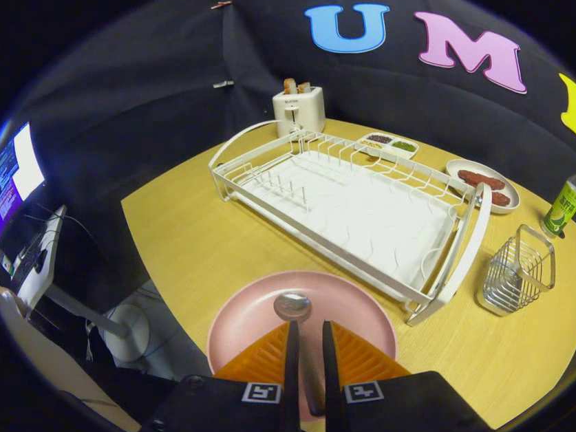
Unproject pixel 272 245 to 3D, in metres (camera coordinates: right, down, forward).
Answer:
(-0.023, 0.048, 0.318)

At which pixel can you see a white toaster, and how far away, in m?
(299, 109), 0.507 m

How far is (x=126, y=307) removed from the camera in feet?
2.99

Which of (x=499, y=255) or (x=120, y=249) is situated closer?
(x=499, y=255)

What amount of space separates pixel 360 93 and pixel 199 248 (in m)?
0.74

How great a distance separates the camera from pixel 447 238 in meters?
0.27

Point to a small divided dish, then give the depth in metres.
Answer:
[389,144], 0.532 metres

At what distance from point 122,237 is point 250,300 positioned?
94.1cm

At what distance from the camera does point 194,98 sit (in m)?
0.81

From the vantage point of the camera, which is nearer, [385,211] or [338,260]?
[338,260]

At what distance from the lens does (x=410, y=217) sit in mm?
316

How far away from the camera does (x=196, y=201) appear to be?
0.46m

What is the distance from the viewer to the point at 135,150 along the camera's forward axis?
766 mm

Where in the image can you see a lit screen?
(14, 178)

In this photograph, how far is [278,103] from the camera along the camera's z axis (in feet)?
1.66

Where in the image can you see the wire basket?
[517,270]

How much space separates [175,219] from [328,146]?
1.360 feet

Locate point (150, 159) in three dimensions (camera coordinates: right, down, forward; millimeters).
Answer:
(-608, -292, 830)

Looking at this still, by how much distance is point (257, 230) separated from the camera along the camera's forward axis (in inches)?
13.77

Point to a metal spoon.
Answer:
(292,306)

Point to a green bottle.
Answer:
(565, 204)

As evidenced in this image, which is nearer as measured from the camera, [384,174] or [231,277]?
[231,277]

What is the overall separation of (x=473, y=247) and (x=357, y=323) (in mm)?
140
